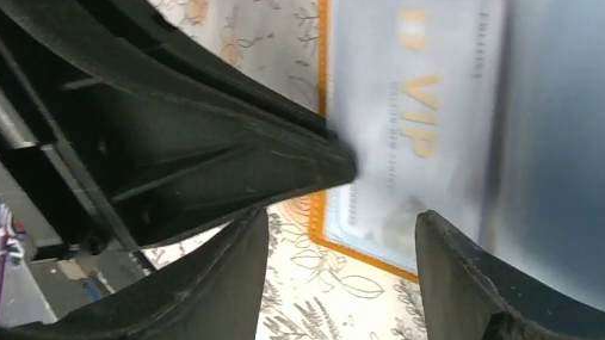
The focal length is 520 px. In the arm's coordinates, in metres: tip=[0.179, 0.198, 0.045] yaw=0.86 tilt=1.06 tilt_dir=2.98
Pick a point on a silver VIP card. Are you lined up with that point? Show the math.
Silver VIP card: at (414, 28)
Going straight down, the gripper lands at: (403, 209)
Gap right in the image ~ 0.008 m
Gap up in the image ~ 0.057 m
Image right, in the arm's axes = (cos(yaw), sin(yaw)) = (cos(0.86), sin(0.86)) = (0.652, 0.758)
Image up, in the arm's axes = (-sin(yaw), cos(yaw)) = (-0.758, 0.652)
Move = gap right * image right + gap up * image up = 0.008 * (0.652, 0.758) + 0.057 * (-0.758, 0.652) = (-0.038, 0.043) m
Target = tip + move = (0.179, 0.198) + (-0.038, 0.043) = (0.141, 0.241) m
Length of the move = sqrt((-0.038)**2 + 0.043**2) = 0.057 m
Lined up (within 0.02 m)? 0.057 >= 0.02, so no
